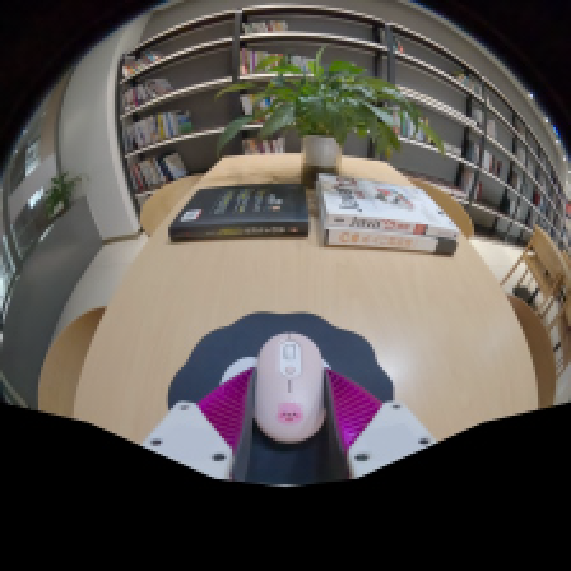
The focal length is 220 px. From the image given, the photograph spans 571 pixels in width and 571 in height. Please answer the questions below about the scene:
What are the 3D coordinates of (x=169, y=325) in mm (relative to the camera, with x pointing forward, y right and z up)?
(244, -143, -49)

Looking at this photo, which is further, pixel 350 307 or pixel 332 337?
pixel 350 307

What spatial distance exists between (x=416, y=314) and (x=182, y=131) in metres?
2.097

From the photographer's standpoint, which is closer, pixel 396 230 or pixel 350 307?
pixel 350 307

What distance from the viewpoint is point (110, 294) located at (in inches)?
52.82

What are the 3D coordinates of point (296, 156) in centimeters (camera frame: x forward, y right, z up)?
(77.6, 4.3, 50.4)

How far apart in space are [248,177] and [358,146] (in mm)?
1563

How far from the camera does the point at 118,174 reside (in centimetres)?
136.0

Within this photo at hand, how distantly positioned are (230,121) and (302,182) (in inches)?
62.51

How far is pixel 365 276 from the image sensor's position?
0.299 m

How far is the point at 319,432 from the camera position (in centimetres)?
16.3

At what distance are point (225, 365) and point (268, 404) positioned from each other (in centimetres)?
7.6

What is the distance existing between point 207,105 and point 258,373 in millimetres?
2119

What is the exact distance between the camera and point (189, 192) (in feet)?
1.773

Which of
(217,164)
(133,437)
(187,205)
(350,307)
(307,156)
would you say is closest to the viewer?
(133,437)

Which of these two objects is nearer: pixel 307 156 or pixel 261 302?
pixel 261 302

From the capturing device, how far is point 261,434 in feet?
0.531

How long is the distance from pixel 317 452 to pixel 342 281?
0.695ft

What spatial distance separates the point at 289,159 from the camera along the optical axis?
0.741 meters

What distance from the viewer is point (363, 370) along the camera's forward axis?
20.3 centimetres

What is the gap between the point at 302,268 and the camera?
1.016 ft

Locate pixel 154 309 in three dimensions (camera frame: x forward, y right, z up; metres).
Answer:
(0.259, -0.176, -0.033)

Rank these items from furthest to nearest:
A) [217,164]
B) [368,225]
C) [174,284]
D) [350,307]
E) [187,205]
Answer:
[217,164] > [187,205] > [368,225] > [174,284] > [350,307]
